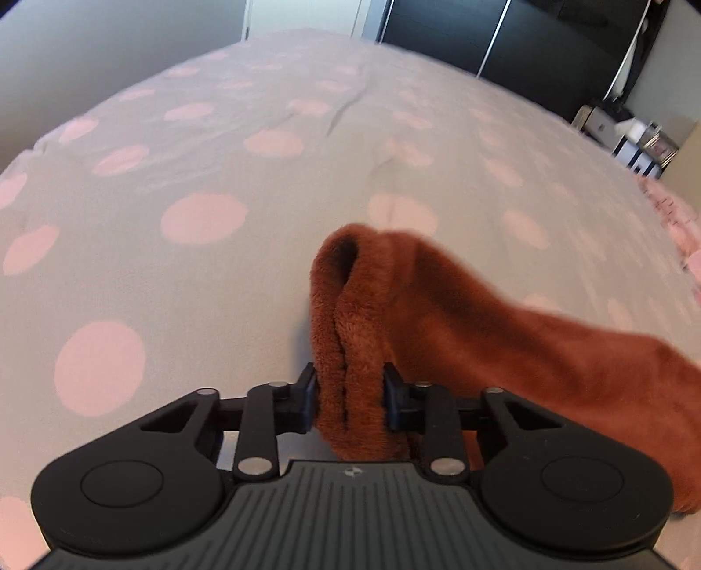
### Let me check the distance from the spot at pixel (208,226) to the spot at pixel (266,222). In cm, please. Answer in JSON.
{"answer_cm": 5.2}

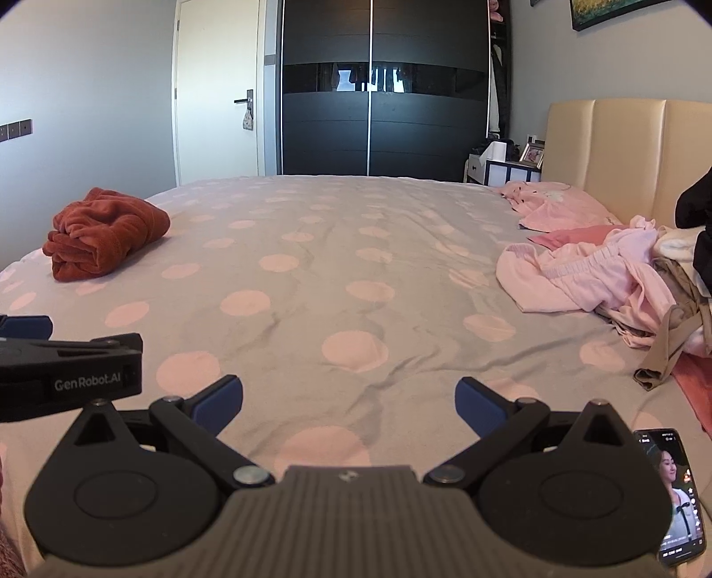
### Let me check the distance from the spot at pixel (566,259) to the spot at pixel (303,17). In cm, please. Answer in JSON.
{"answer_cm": 267.2}

